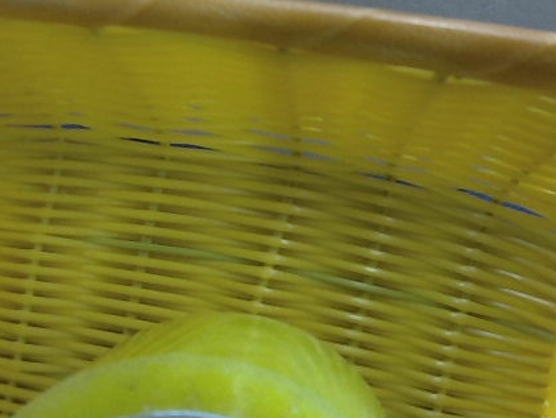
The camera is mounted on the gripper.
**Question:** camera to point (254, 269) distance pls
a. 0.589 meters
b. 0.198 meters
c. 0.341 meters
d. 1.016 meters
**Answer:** b

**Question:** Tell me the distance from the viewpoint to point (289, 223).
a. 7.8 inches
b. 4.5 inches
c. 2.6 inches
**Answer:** a

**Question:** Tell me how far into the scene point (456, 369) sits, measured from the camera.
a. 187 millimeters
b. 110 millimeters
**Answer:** a

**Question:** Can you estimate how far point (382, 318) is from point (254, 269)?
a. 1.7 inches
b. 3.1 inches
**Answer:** a

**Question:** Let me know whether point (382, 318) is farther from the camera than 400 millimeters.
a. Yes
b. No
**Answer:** b

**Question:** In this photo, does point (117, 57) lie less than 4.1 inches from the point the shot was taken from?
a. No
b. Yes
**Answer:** a

